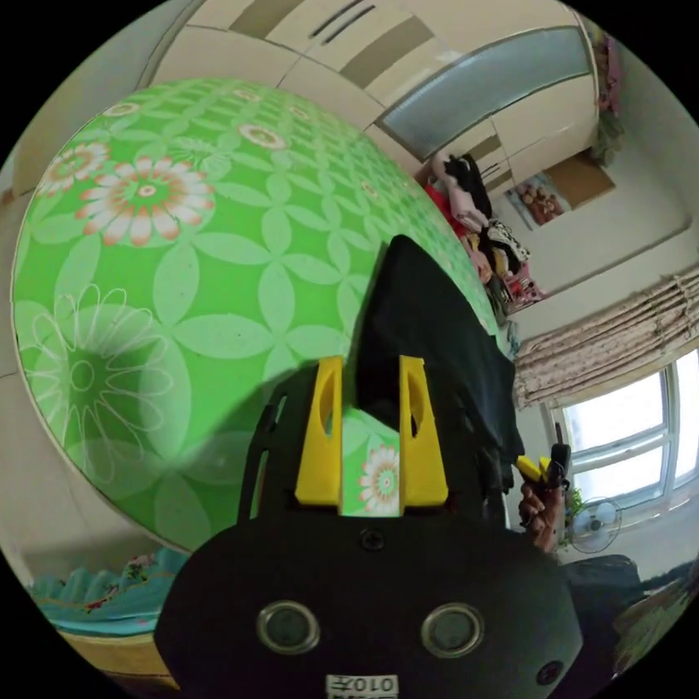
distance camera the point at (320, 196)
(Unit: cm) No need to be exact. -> It's about 25 cm away.
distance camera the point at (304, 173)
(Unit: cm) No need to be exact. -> It's about 25 cm away.
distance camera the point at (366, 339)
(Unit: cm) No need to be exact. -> It's about 20 cm away.
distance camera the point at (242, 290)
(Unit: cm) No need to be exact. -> It's about 15 cm away.
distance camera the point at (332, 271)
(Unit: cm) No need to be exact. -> It's about 22 cm away.
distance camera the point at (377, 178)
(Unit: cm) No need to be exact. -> It's about 44 cm away.
